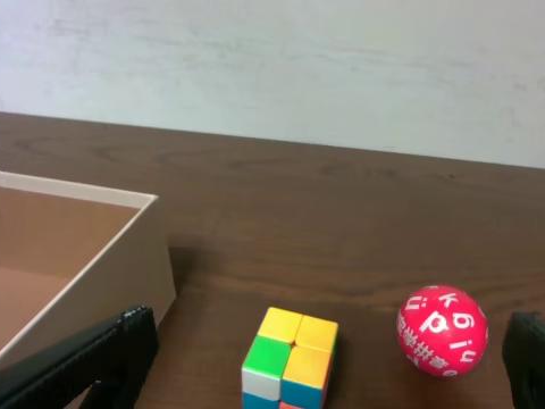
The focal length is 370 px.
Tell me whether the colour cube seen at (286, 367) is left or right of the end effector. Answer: Left, judging by the image.
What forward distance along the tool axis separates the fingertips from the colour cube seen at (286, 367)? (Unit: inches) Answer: About 3.2 in along the axis.
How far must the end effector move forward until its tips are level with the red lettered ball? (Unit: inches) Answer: Roughly 4.4 in ahead of the tips.
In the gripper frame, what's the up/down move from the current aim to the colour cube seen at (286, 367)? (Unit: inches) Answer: Roughly 4.1 in down.
